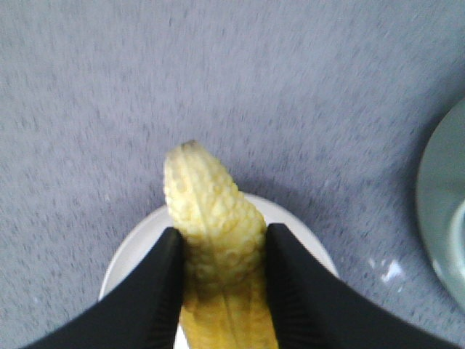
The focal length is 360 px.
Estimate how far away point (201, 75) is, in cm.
35.8
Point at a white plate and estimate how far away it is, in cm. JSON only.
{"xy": [144, 235], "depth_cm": 30.2}
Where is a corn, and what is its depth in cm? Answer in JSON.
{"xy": [225, 312], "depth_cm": 10.2}
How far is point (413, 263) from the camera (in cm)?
31.1
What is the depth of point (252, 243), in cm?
10.5
